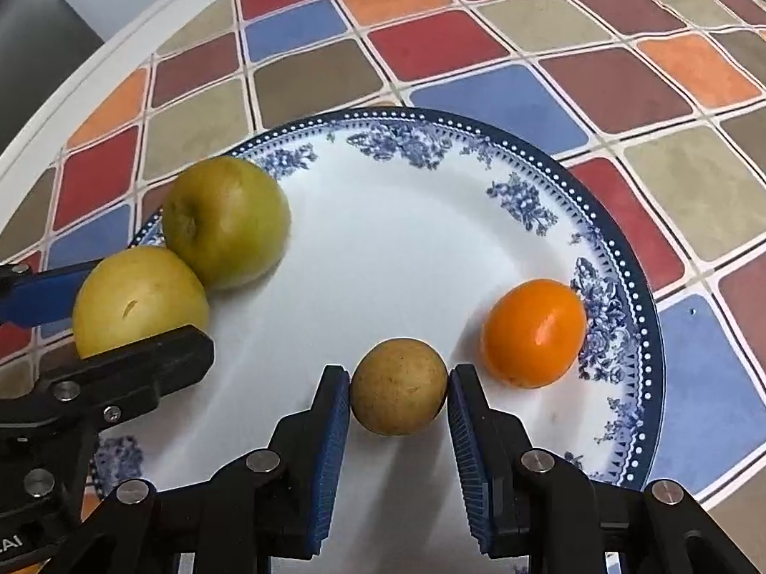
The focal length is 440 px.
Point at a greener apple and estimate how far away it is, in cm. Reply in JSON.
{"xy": [228, 222], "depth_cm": 14.2}
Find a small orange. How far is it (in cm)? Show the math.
Position in the image: (535, 333)
Opposite edges: (527, 389), (539, 278)
Apparent size = √((539 − 527)² + (389 − 278)²) = 112 px
Real size ≈ 3.3 cm
Distance from the camera = focal length × real size ÷ apparent size = 440 × 3.3 ÷ 112 = 13.0 cm
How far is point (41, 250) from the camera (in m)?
0.20
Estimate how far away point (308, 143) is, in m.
0.19
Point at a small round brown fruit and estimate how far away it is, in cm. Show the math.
Position in the image: (399, 386)
Opposite edges: (399, 338), (399, 436)
Apparent size = 436 − 338 = 98 px
Real size ≈ 2.6 cm
Distance from the camera = focal length × real size ÷ apparent size = 440 × 2.6 ÷ 98 = 11.7 cm
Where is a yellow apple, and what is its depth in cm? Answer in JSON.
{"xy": [134, 304], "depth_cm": 11.5}
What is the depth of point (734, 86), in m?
0.20
